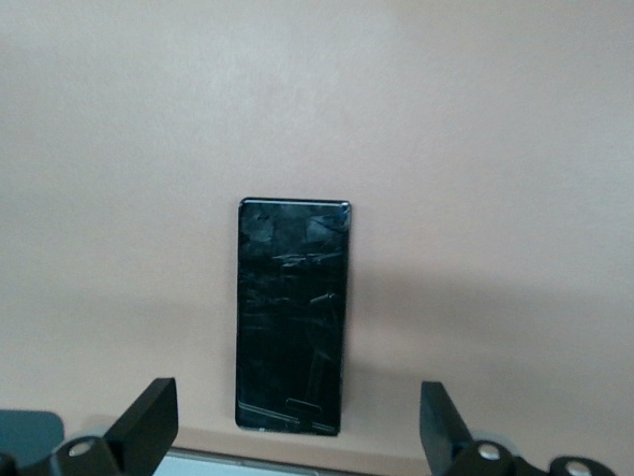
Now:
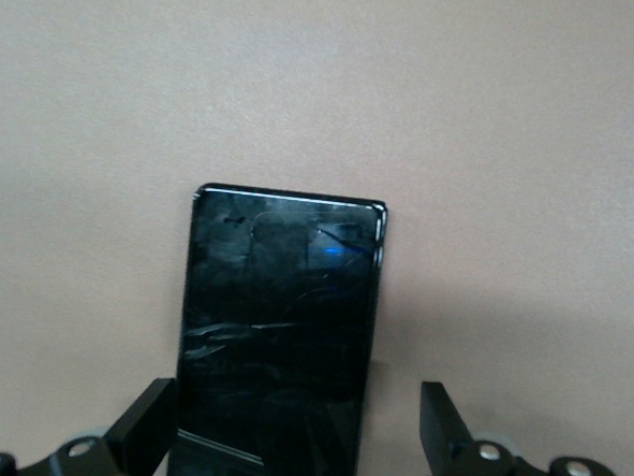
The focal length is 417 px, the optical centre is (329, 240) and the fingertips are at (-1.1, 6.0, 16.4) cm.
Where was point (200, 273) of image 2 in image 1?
[246, 249]
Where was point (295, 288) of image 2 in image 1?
[301, 253]
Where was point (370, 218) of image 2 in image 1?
[340, 212]
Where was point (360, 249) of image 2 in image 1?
[336, 230]
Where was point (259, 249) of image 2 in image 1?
[278, 233]
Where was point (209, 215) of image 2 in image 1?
[248, 216]
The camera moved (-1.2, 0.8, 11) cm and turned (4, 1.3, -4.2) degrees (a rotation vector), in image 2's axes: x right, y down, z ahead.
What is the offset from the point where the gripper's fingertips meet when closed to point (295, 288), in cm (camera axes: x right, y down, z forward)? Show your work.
Same point in image 1: (301, 253)
Lens distortion: small
With the camera's turn undone = (301, 253) rotated by (-4, -1.3, 4.2) degrees = (289, 280)
Shift in y = 280 - 288 = -8 px, too small to triangulate
Depth by eye ~ 14.7 cm
Right of the camera = (x - centre x) * depth / focal length = (295 - 329) * 14.7 / 417 = -1.2 cm
Down from the camera = (y - centre y) * depth / focal length = (288 - 240) * 14.7 / 417 = 1.7 cm
From the fingertips = (right, down, depth) - fingertips = (-1.2, 1.7, 14.7) - (-1.1, 6.0, 16.4) = (-0.1, -4.3, -1.7) cm
Between the fingers? no
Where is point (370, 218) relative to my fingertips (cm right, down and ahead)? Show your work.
Same point in image 1: (340, 212)
Lens distortion: small
With the camera's turn undone = (340, 212) rotated by (-4, -1.3, 4.2) degrees = (331, 242)
Shift in x = 331 - 370 = -39 px
Pixels from centre = 331 - 329 = 2 px
Depth = (focal length * move right - pixels from centre * move ahead) / shift = (417 * (-1.2) - 2 * 11) / (-39) = (-500.4 - 22) / (-39) = -522.4 / (-39) = 13.4 cm
Right of the camera = (x - centre x) * depth / focal length = (370 - 329) * 13.4 / 417 = 1.3 cm
Down from the camera = (y - centre y) * depth / focal length = (218 - 240) * 13.4 / 417 = -0.7 cm
From the fingertips = (right, down, depth) - fingertips = (1.3, -0.7, 13.4) - (-1.1, 6.0, 16.4) = (2.4, -6.7, -3.0) cm
Between the fingers? no
